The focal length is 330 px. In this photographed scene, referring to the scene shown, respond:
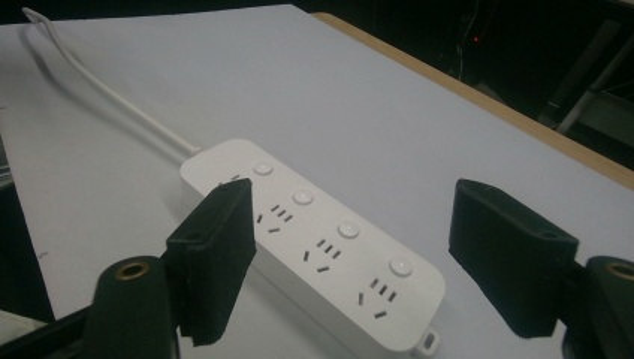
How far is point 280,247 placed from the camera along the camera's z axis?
205 millimetres

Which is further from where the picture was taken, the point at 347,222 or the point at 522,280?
the point at 347,222

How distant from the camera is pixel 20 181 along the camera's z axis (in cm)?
25.0

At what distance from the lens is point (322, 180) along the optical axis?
306 millimetres

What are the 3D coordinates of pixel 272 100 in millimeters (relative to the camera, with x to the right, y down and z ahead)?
(-53, -95, 395)

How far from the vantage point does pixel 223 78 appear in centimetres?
41.7

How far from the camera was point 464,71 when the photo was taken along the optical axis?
6.733 feet

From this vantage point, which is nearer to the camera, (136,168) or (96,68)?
(136,168)

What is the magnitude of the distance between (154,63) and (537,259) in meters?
0.466

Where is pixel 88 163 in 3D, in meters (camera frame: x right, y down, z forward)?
(-0.194, -0.013, 0.275)

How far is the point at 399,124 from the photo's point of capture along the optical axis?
0.398m

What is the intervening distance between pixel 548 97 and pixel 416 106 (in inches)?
65.22

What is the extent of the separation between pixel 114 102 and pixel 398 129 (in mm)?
318

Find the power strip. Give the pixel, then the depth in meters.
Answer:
[314, 240], 0.213 meters

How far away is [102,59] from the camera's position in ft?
1.334

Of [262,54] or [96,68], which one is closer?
[96,68]

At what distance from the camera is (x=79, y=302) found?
0.192 m

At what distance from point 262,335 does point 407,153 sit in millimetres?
243
